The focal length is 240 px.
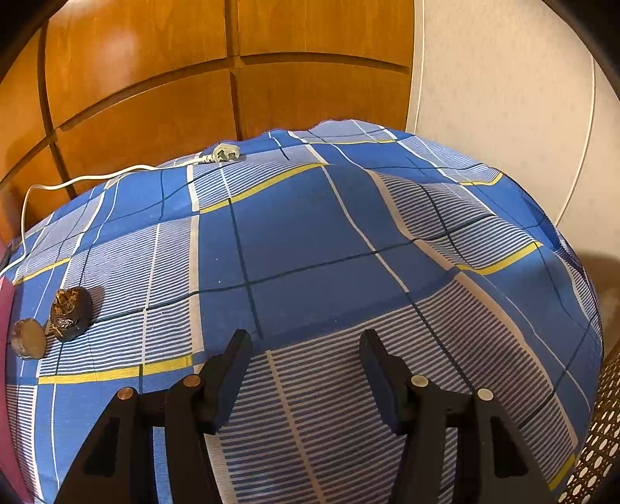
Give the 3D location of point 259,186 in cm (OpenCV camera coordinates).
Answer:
(-4.5, -8.3, 22.2)

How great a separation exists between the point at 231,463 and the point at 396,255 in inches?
6.70

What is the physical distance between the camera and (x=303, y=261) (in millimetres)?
169

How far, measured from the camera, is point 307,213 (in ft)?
0.67

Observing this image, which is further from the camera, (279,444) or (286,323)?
(286,323)

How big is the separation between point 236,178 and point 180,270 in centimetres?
11.8

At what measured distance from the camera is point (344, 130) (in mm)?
394

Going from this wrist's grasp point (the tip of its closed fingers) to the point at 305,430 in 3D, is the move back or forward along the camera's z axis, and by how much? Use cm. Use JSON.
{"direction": "back", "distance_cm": 3.8}

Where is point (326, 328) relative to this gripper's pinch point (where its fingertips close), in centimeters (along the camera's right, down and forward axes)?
(1.1, -0.4, 0.2)

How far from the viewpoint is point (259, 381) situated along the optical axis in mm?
110

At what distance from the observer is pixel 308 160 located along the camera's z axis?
299 mm

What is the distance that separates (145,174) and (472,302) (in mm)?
390

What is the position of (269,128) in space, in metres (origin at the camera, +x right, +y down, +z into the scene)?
(-0.068, -0.273, 0.396)

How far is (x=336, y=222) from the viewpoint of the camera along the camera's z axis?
0.20 m

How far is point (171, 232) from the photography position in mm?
198

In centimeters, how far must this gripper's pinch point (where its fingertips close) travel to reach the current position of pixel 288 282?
4.1

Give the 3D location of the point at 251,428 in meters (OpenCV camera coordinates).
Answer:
(-0.025, 0.073, 0.092)

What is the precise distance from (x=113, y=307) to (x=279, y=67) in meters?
0.44

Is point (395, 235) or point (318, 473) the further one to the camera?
point (395, 235)

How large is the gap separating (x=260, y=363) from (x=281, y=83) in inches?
17.68

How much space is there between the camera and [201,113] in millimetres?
327

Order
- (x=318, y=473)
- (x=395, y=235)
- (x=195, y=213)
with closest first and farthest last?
(x=318, y=473) → (x=395, y=235) → (x=195, y=213)

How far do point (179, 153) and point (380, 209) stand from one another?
0.38 m

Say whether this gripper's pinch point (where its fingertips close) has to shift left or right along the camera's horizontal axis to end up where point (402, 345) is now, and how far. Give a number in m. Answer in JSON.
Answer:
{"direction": "right", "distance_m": 0.054}

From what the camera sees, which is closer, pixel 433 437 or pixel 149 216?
pixel 433 437

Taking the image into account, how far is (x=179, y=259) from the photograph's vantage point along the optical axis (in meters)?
0.17

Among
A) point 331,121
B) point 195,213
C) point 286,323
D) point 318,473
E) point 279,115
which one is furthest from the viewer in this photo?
point 331,121
